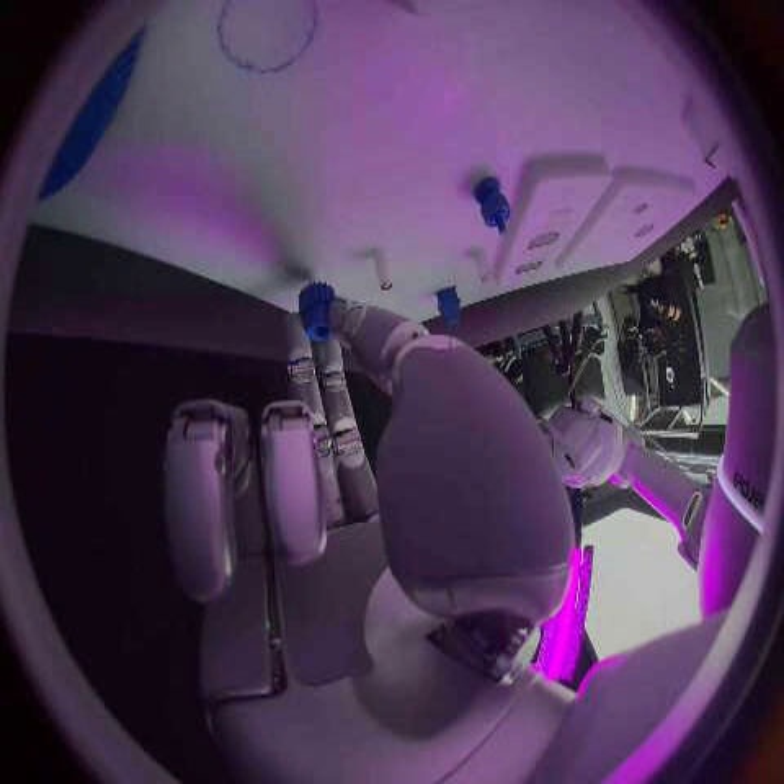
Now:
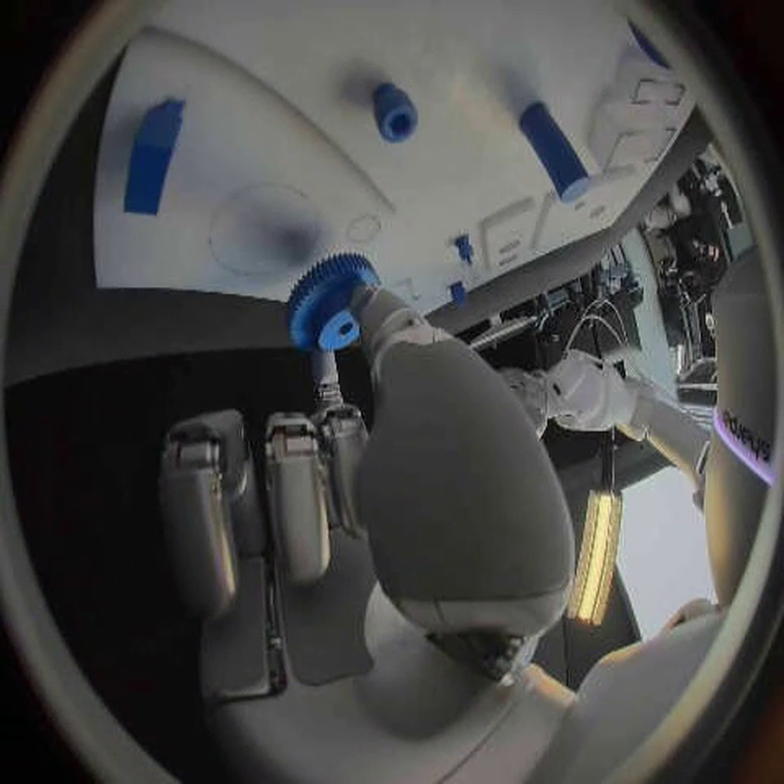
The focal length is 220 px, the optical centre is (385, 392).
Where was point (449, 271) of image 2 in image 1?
[447, 261]
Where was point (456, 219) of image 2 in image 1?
[500, 125]
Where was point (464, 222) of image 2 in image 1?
[508, 146]
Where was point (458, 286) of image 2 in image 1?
[451, 293]
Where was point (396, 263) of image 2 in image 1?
[358, 195]
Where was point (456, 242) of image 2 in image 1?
[481, 189]
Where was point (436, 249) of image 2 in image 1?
[443, 191]
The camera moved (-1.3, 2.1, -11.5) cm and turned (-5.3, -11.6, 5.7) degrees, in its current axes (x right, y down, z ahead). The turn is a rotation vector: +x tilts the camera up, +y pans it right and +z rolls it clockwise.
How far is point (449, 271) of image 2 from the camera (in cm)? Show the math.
Match in image 1: (447, 261)
Lens distortion: too large to triangulate
Estimated depth ≈ 24.2 cm
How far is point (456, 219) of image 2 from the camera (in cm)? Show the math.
Match in image 1: (500, 125)
Lens distortion: too large to triangulate
Estimated depth ≈ 15.1 cm
